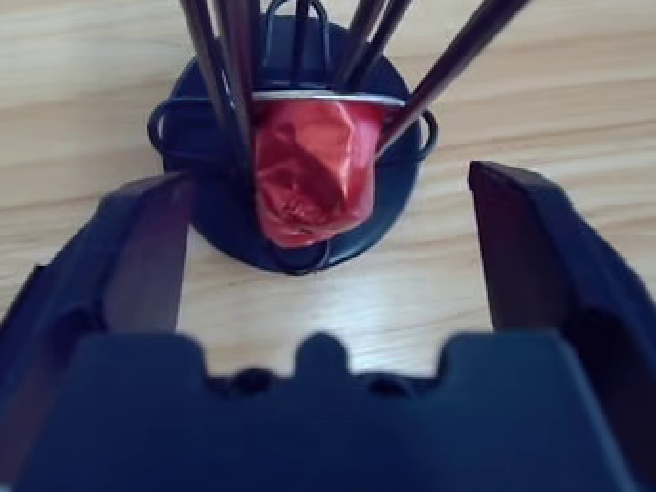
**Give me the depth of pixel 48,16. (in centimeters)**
23.4 centimeters or so.

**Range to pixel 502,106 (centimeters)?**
25.8 centimeters from the camera.

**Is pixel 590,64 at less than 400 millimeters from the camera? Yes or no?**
yes

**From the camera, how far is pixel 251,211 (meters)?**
Approximately 0.233 meters.

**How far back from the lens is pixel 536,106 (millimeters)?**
Estimated at 260 millimeters.

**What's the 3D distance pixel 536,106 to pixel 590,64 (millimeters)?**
roughly 35 millimeters

